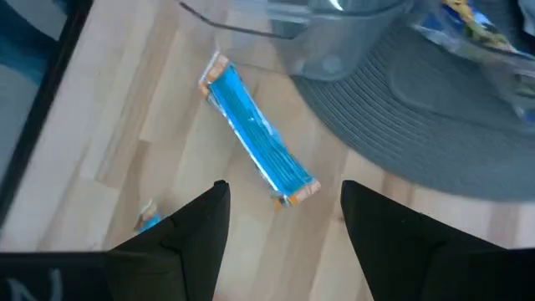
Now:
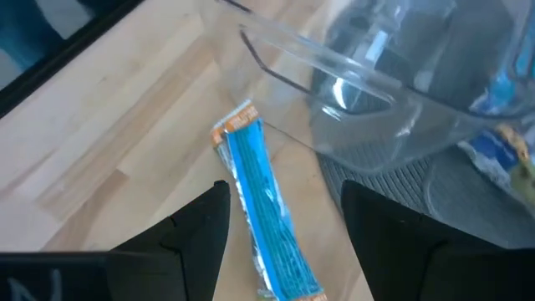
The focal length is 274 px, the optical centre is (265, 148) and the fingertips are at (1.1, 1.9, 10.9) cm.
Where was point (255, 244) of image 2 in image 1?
[255, 161]
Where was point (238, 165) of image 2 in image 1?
[226, 108]
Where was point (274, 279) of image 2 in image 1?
[277, 181]
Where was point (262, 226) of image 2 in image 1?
[256, 146]
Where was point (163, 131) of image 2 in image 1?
[161, 99]
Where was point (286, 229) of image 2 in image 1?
[276, 143]
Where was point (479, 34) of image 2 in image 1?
out of view
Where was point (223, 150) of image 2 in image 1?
[212, 98]
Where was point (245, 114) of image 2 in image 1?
[219, 64]
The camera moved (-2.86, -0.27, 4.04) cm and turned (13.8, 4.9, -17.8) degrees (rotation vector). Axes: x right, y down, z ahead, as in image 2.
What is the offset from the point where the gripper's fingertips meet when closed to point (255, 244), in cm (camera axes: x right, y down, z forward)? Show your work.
Match in image 1: (255, 161)
Lens distortion: small
Without the rotation = (255, 161) rotated by (-13.8, -4.9, 17.8) degrees = (217, 221)
Disparity in x = 217 - 255 = -38 px
Pixels from centre = 217 - 265 = -48 px
Depth = (focal length * move right - pixels from centre * move ahead) / disparity = (274 * (-2.86) - (-48) * 4.04) / (-38) = (-783.64 - (-193.92)) / (-38) = -589.72 / (-38) = 15.5 cm
Right of the camera = (x - centre x) * depth / focal length = (255 - 265) * 15.5 / 274 = -0.6 cm
Down from the camera = (y - centre y) * depth / focal length = (244 - 148) * 15.5 / 274 = 5.4 cm
Offset = (right, down, depth) - fingertips = (-0.6, 5.4, 15.5) - (1.1, 1.9, 10.9) = (-1.7, 3.5, 4.6) cm
Between the fingers? no
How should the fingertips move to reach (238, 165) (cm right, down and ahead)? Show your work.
Match in image 1: (226, 108)
Lens distortion: small
Without the rotation = (226, 108) rotated by (-13.8, -4.9, 17.8) degrees = (207, 160)
Disparity in x = 207 - 238 = -31 px
Pixels from centre = 207 - 265 = -58 px
Depth = (focal length * move right - pixels from centre * move ahead) / disparity = (274 * (-2.86) - (-58) * 4.04) / (-31) = (-783.64 - (-234.32)) / (-31) = -549.32 / (-31) = 17.7 cm
Right of the camera = (x - centre x) * depth / focal length = (238 - 265) * 17.7 / 274 = -1.7 cm
Down from the camera = (y - centre y) * depth / focal length = (165 - 148) * 17.7 / 274 = 1.1 cm
Offset = (right, down, depth) - fingertips = (-1.7, 1.1, 17.7) - (1.1, 1.9, 10.9) = (-2.8, -0.8, 6.8) cm
Between the fingers? no
